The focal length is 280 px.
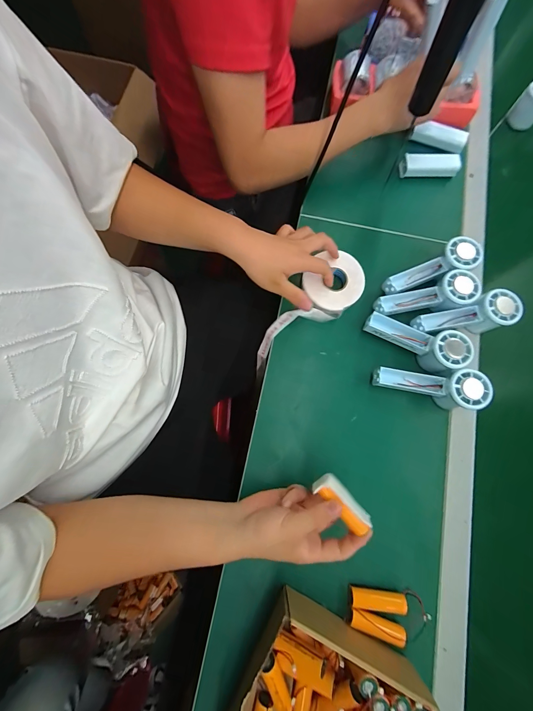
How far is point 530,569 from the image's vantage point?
810 mm

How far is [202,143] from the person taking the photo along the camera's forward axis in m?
0.58

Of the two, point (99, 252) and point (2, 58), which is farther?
point (99, 252)

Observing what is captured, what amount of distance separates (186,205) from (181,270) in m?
0.34

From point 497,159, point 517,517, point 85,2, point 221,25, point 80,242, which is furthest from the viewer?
point 85,2

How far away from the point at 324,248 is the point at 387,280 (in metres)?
0.12

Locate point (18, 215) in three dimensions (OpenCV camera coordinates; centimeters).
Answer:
(-18.4, -10.4, 20.9)

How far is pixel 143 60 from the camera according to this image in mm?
1338

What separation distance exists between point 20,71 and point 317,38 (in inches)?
28.58

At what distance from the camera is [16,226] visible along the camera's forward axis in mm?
210

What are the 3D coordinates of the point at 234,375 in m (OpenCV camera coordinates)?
(-0.083, 0.051, 0.736)

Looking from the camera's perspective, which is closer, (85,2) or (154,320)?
(154,320)

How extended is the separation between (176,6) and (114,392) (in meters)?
0.48

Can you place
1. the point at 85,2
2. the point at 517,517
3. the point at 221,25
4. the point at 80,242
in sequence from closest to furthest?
the point at 80,242
the point at 221,25
the point at 517,517
the point at 85,2

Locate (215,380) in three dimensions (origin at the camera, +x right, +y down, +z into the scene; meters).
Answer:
(-0.133, 0.063, 0.732)

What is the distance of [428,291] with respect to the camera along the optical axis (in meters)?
0.47

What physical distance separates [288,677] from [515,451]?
1006 millimetres

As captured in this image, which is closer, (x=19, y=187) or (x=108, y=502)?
(x=19, y=187)

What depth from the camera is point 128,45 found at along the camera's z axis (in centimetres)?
129.3

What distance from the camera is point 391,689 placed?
0.30m

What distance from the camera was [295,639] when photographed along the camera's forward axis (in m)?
0.35

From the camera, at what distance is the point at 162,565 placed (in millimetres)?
327

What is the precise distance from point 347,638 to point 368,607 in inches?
1.95
